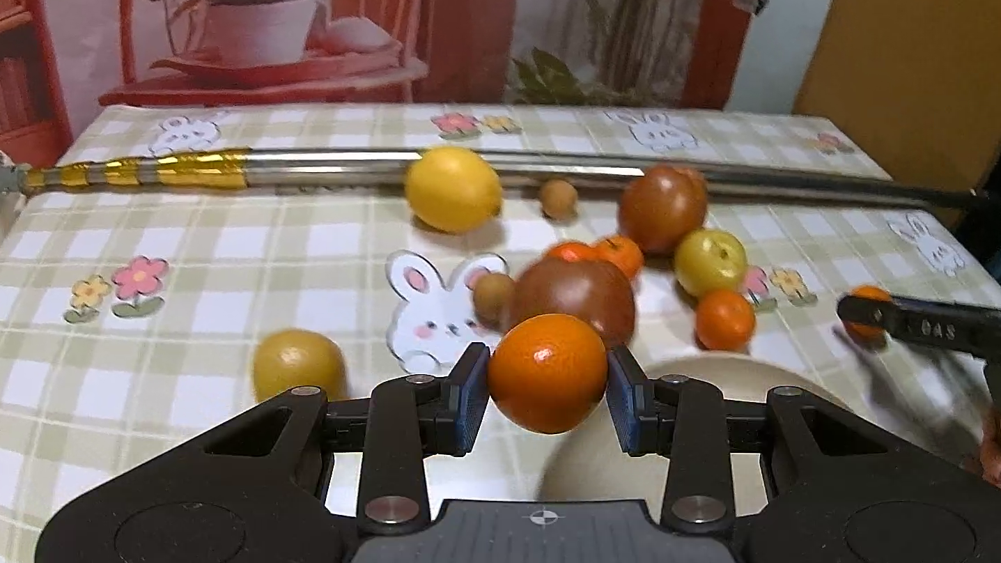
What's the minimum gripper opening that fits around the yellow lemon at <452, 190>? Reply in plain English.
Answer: I'd put it at 5.5 cm.
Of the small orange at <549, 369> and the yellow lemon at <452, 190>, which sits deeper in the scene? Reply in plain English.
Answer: The yellow lemon is farther.
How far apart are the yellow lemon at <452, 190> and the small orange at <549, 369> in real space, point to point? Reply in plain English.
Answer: About 19.9 cm.
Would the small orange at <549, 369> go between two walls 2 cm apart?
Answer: no
